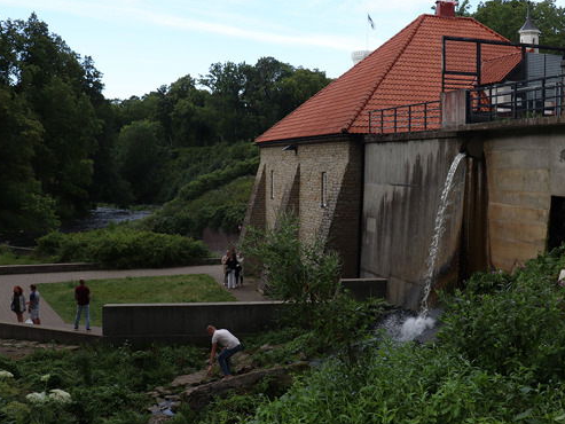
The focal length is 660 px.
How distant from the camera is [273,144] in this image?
27.3m

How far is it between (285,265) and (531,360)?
119 inches

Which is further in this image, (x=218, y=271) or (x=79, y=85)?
(x=79, y=85)

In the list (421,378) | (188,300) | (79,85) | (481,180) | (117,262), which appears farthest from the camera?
(79,85)

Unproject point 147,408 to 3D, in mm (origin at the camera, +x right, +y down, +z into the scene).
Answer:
(-2426, 3539, 12102)

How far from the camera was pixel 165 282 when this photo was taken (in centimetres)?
2269

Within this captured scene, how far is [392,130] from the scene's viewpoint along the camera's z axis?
63.3 ft

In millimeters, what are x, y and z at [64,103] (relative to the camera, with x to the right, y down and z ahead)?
(-14634, -7307, 45525)

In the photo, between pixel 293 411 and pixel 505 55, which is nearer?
pixel 293 411

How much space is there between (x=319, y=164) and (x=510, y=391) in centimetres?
1677

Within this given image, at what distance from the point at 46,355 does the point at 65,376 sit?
1.84m

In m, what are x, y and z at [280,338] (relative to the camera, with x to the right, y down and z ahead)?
(-0.05, 2.95, 15.44)

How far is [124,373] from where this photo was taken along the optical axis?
13876mm

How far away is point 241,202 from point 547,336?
117 feet

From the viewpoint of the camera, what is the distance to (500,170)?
13826 millimetres

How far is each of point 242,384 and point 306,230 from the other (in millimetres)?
12248

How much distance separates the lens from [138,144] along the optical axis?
7744cm

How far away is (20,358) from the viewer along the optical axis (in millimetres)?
14712

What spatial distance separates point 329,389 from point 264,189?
868 inches

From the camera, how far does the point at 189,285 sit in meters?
22.1

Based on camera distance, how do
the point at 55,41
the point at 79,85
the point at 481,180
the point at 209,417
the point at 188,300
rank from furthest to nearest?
the point at 79,85
the point at 55,41
the point at 188,300
the point at 481,180
the point at 209,417

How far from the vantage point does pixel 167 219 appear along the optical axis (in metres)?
41.9
